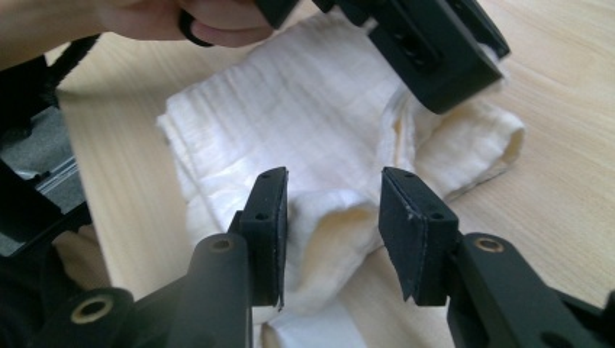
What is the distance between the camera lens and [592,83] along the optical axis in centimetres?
14.9

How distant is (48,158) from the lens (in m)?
1.258

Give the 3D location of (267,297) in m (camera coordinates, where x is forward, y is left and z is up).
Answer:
(0.075, 0.009, -0.030)

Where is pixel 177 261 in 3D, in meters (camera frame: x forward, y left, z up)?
(0.150, 0.062, -0.042)

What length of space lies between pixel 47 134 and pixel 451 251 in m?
1.730

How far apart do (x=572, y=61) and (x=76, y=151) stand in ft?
0.974

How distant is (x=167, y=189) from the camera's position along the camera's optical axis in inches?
6.88

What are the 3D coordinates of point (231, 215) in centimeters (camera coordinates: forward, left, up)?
(12.8, 3.1, -1.7)

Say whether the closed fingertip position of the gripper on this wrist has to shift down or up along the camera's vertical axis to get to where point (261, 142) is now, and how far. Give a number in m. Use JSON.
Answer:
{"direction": "up", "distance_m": 0.021}

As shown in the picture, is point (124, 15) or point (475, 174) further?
point (124, 15)

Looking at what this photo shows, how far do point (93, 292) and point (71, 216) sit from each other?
0.418 metres

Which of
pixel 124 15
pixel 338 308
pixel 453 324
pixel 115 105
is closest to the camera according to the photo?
pixel 453 324

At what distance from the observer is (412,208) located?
0.077m

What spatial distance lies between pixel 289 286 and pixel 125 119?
17.4 centimetres

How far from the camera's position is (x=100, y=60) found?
0.872ft

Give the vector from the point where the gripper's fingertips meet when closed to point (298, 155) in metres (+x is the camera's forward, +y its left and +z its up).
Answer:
(0.032, 0.013, 0.015)

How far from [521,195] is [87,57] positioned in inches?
13.20

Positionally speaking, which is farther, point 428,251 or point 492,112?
point 492,112

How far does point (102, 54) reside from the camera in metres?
0.271

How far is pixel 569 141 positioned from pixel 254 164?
0.140 m

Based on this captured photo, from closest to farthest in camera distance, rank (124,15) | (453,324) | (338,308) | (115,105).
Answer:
(453,324)
(338,308)
(124,15)
(115,105)

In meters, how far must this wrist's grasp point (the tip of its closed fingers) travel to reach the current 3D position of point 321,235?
0.020

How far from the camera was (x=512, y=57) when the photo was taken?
167mm

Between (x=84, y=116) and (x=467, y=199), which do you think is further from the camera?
(x=84, y=116)

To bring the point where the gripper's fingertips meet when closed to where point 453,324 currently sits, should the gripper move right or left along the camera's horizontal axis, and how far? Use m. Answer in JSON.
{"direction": "right", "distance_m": 0.023}

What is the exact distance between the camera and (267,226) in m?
0.072

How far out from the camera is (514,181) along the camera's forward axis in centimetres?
13.3
